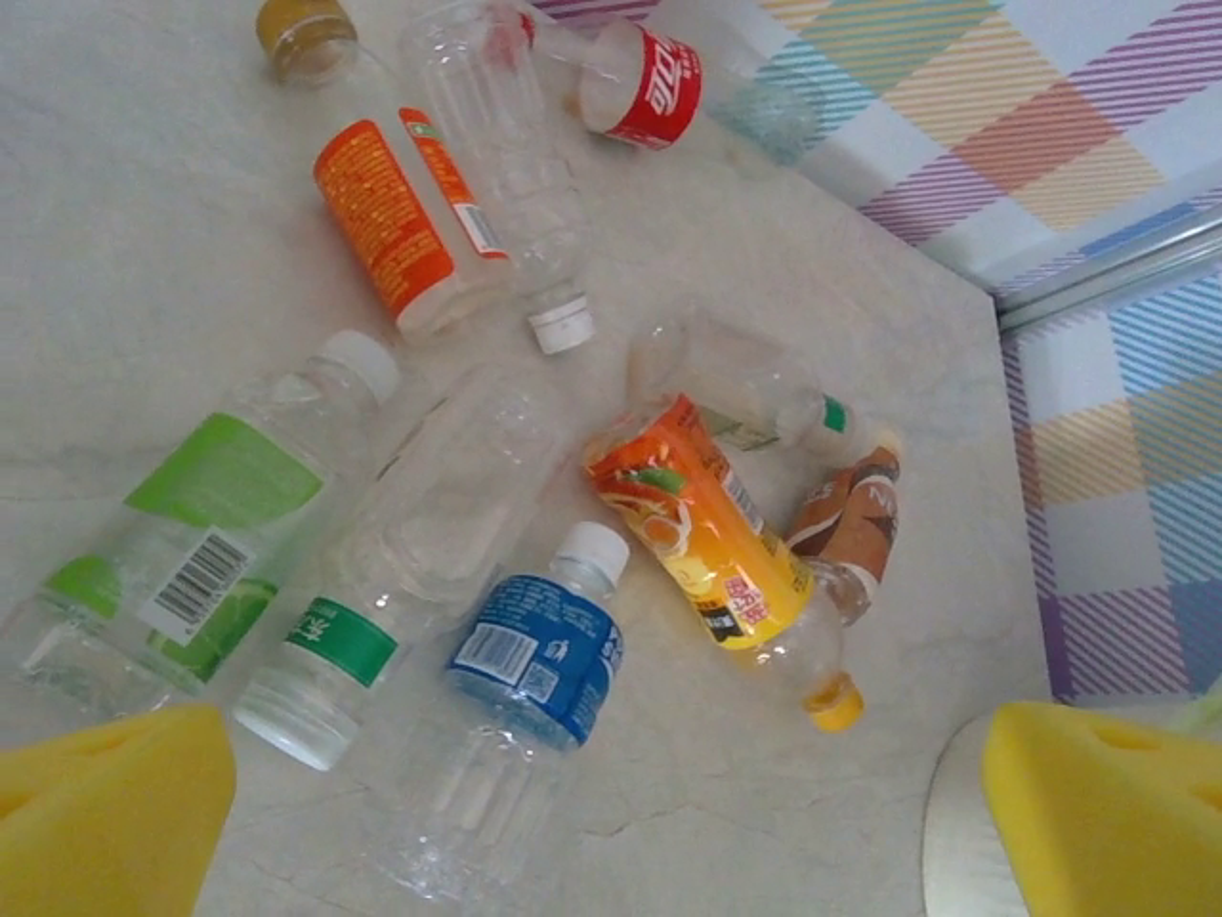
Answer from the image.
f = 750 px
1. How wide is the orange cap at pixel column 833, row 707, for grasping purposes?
1.2 inches
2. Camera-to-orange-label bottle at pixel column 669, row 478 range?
13.9 inches
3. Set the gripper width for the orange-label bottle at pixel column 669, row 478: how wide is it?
2.1 inches
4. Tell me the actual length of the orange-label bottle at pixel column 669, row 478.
4.8 inches
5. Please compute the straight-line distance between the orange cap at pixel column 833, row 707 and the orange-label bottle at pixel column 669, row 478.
6.4 inches
